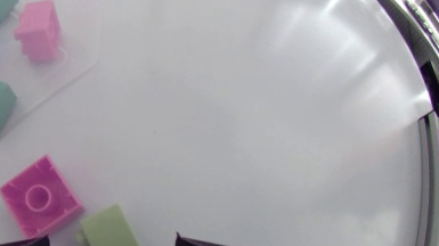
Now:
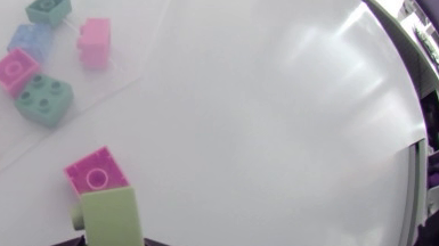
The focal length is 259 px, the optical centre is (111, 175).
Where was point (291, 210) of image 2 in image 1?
[297, 209]
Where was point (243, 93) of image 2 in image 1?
[226, 70]
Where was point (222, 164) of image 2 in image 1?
[206, 161]
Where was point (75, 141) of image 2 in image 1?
[20, 150]
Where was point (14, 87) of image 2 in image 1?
out of view
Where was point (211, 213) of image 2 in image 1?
[194, 226]
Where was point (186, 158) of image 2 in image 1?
[157, 158]
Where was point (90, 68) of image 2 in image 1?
[37, 61]
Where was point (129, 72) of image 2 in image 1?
[82, 59]
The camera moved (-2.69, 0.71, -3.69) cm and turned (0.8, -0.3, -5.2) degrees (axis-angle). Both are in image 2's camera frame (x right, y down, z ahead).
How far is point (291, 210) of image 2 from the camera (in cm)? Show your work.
Match in image 1: (297, 209)
Lens distortion: too large to triangulate
Depth by eye ≈ 17.2 cm
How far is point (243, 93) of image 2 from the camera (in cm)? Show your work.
Match in image 1: (226, 70)
Lens distortion: too large to triangulate
Depth by eye ≈ 19.9 cm
